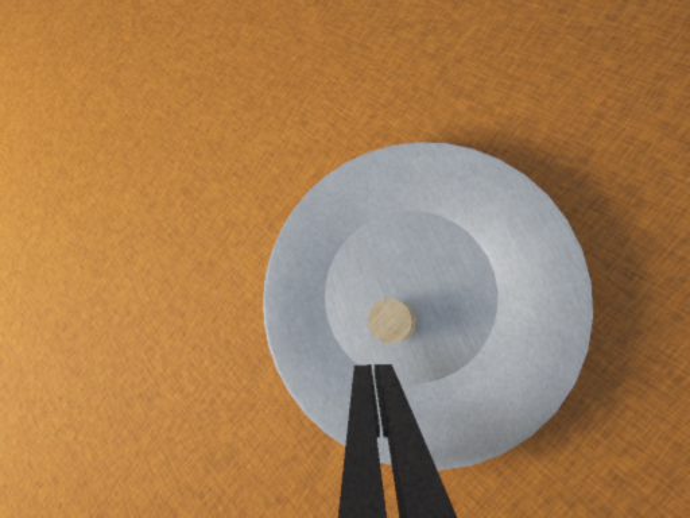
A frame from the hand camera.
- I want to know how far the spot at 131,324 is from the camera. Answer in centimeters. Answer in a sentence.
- The camera is 31.5 cm from the spot at 131,324.
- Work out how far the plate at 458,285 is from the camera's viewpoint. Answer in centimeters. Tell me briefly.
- Maybe 21.1 cm.
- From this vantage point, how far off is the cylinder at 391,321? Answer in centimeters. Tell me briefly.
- Around 20.2 cm.
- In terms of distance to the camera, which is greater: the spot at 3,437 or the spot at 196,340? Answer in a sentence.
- The spot at 3,437 is further.
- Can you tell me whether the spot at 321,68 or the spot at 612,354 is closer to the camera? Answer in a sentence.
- The closer one is the spot at 612,354.
